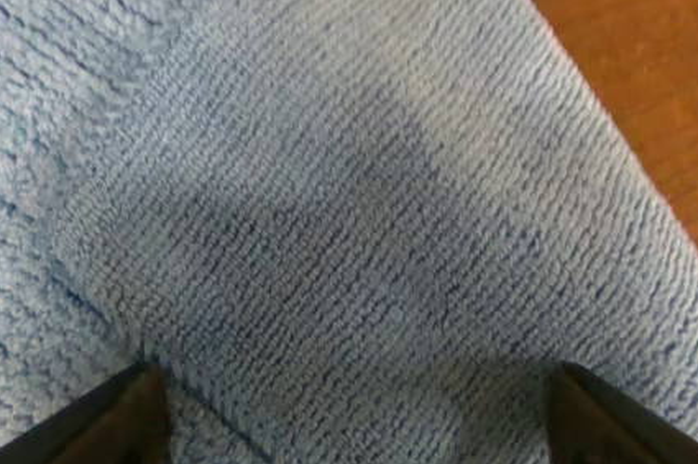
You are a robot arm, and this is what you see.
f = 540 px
How far is the cloth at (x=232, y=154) in front of your fingers, counting only the direction they point, in centimeters?
Answer:
2 centimetres
sideways offset the cloth vs gripper
Answer in centimeters.
Answer:
2 centimetres left
